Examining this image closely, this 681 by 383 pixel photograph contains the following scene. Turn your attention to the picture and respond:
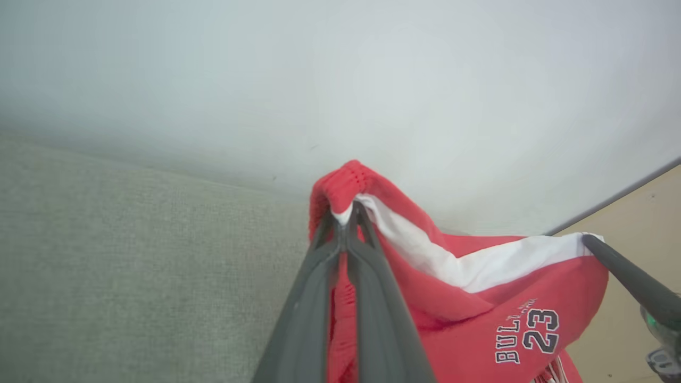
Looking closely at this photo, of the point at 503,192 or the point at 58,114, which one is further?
the point at 503,192

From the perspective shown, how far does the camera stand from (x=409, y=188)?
601 millimetres

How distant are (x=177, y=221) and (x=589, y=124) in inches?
33.16

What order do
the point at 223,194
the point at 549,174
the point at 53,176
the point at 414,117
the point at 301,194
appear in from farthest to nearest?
the point at 549,174, the point at 301,194, the point at 414,117, the point at 223,194, the point at 53,176

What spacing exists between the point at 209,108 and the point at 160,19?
10.5cm

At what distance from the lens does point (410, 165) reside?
54.1cm

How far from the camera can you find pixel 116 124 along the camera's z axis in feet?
1.031

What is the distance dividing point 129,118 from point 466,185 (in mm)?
684

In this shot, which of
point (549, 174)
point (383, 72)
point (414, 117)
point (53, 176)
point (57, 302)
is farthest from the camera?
point (549, 174)

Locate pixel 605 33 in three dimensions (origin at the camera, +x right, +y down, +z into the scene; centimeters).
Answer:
(43.1, -27.8, 39.6)

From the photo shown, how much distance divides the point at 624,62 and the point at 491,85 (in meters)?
0.266

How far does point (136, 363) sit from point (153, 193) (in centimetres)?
14.4

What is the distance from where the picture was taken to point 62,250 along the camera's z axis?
0.531 ft

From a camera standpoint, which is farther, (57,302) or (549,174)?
(549,174)

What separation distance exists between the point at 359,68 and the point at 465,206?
54.8 cm

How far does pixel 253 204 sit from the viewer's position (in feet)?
0.984

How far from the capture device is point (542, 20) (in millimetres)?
365

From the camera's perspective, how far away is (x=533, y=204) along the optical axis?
33.69 inches

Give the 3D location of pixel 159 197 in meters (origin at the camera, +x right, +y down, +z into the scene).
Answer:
(-0.168, -0.005, 0.233)

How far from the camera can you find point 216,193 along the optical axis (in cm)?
27.8

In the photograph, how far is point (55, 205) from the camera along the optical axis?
0.178 meters

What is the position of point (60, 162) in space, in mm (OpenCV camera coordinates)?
(-232, -34, 201)

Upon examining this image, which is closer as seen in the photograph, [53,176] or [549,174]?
[53,176]
